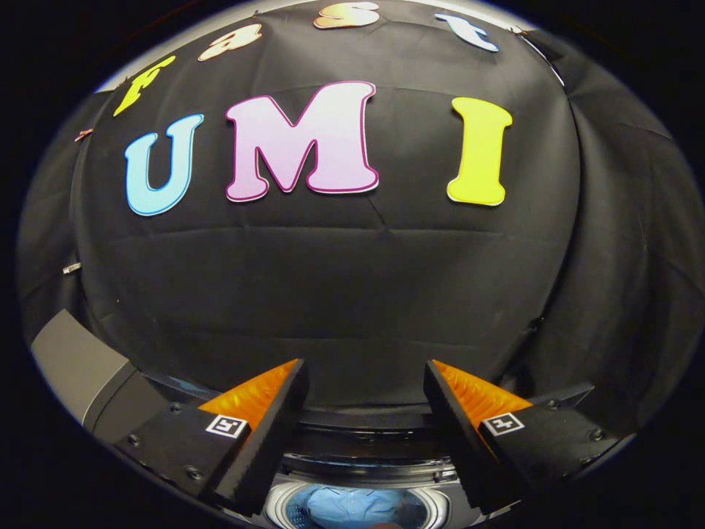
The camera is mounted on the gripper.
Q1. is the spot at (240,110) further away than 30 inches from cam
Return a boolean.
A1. False

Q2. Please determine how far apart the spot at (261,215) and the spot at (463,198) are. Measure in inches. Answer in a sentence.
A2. The distance of the spot at (261,215) from the spot at (463,198) is about 19.2 inches.

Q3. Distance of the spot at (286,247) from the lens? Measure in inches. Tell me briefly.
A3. The scene depth at the spot at (286,247) is 22.1 inches.

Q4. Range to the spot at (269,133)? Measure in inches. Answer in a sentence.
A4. Along the camera's viewing axis, the spot at (269,133) is 17.8 inches out.

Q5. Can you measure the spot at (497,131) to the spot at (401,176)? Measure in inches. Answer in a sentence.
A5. Going straight from the spot at (497,131) to the spot at (401,176) covers 12.2 inches.

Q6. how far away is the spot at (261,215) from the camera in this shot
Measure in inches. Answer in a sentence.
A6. The distance between the lens and the spot at (261,215) is 21.0 inches.

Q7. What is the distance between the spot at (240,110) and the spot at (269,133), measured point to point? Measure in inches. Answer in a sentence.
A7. The segment joining the spot at (240,110) and the spot at (269,133) has a length of 5.3 inches.

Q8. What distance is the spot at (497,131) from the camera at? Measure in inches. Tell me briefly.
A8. The spot at (497,131) is at a depth of 16.4 inches.

